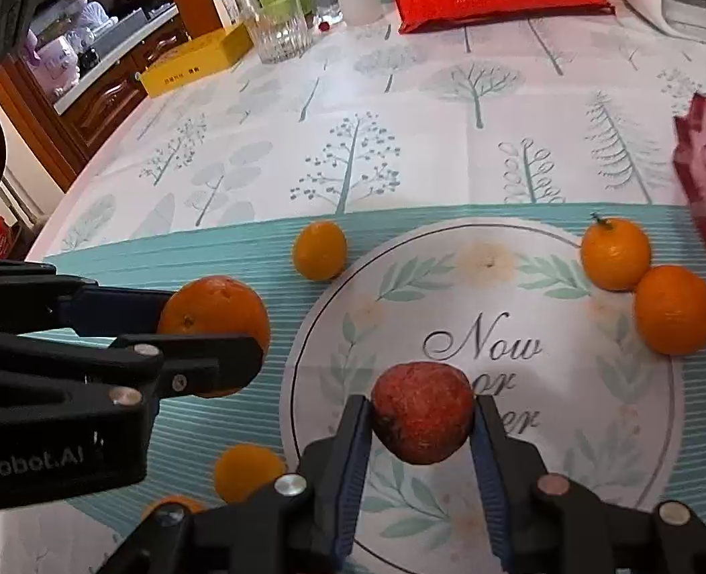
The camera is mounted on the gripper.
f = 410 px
<question>Say the depth of the yellow box located at [196, 58]. (Unit: cm)</question>
<answer>~54.4 cm</answer>
<question>Say the depth of the rough red fruit located at [421, 419]. (Unit: cm)</question>
<answer>~10.3 cm</answer>
<question>Say the depth of pixel [645, 48]. (Unit: cm)</question>
<answer>~32.5 cm</answer>
<question>Say the depth of the round white mat located at [585, 421]. (Unit: cm)</question>
<answer>~15.7 cm</answer>
<question>Say the depth of pixel [551, 273]. (Unit: cm)</question>
<answer>~20.5 cm</answer>
